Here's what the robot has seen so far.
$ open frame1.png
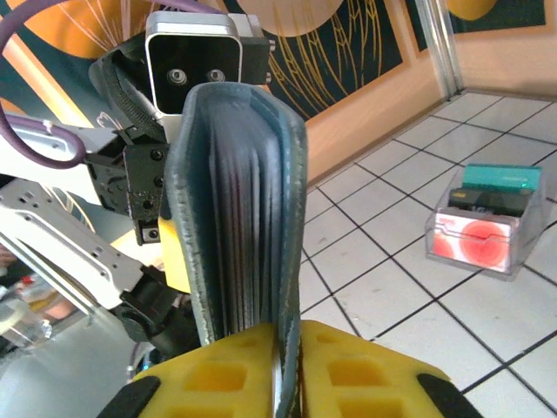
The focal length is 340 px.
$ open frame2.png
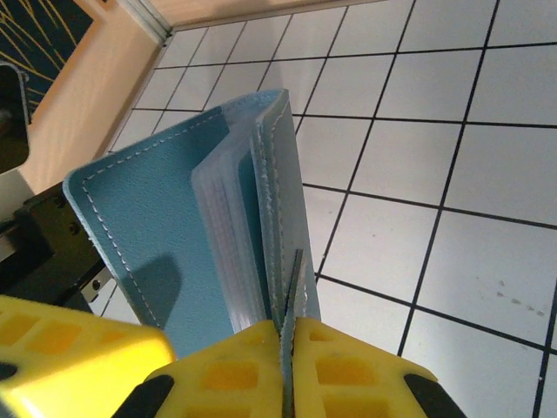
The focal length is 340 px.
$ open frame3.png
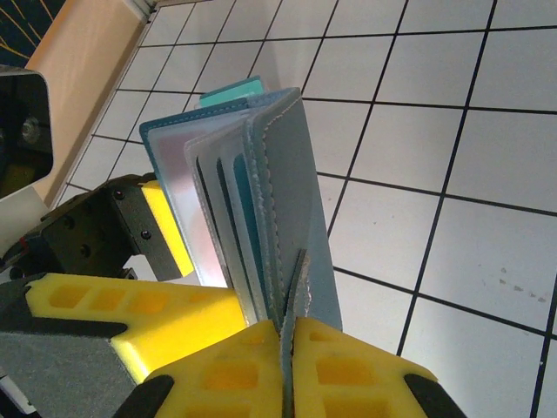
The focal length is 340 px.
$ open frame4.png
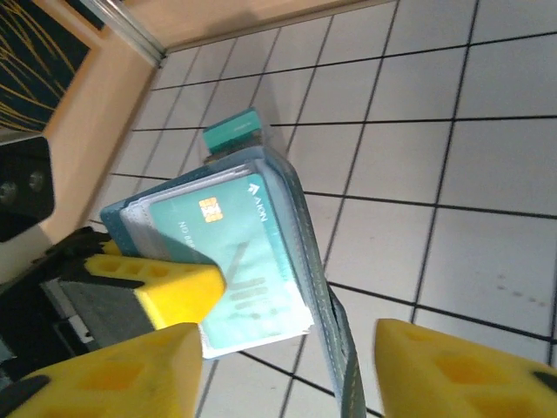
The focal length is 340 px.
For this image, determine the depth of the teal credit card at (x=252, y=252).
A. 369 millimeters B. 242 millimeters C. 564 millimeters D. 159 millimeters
D. 159 millimeters
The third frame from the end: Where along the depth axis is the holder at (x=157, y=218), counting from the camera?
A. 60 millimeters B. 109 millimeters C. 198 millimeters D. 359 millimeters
B. 109 millimeters
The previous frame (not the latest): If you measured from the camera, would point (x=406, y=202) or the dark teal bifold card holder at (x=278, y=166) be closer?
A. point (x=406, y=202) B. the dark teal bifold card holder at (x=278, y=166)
B. the dark teal bifold card holder at (x=278, y=166)
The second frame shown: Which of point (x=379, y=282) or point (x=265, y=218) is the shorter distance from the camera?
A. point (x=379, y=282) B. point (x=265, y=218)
B. point (x=265, y=218)
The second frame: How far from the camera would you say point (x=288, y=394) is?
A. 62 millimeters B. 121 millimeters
A. 62 millimeters
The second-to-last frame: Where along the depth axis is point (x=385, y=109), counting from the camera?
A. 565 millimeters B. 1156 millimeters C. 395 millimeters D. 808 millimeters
C. 395 millimeters
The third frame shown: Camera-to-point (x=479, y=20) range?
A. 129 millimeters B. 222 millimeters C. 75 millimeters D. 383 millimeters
D. 383 millimeters
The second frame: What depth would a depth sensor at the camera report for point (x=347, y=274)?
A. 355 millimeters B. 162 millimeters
A. 355 millimeters
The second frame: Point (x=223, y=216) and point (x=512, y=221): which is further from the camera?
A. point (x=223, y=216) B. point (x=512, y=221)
B. point (x=512, y=221)
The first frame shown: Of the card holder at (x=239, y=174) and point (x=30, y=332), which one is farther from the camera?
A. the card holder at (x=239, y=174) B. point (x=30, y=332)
B. point (x=30, y=332)
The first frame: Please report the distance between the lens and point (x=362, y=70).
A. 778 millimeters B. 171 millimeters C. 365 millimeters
A. 778 millimeters
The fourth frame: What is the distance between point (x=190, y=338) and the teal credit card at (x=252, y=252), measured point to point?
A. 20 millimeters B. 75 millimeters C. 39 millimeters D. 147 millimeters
B. 75 millimeters
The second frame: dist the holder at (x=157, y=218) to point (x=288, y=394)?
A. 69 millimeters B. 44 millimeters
A. 69 millimeters
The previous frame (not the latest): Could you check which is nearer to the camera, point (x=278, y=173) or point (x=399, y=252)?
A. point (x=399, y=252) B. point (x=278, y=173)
B. point (x=278, y=173)
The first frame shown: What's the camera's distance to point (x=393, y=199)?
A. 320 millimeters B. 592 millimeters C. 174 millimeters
B. 592 millimeters
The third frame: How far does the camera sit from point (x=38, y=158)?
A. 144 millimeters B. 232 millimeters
A. 144 millimeters
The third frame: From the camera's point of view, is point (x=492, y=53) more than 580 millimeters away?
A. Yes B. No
B. No
